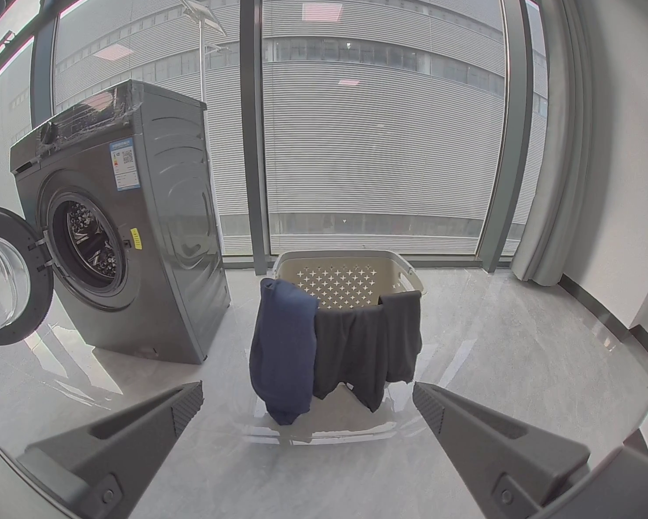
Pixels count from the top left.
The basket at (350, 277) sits seventy-six centimetres from the camera.
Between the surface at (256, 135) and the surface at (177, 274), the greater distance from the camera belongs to the surface at (256, 135).
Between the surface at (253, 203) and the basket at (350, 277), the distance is sixty-two centimetres.
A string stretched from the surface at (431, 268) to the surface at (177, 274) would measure one hundred thirty-nine centimetres.
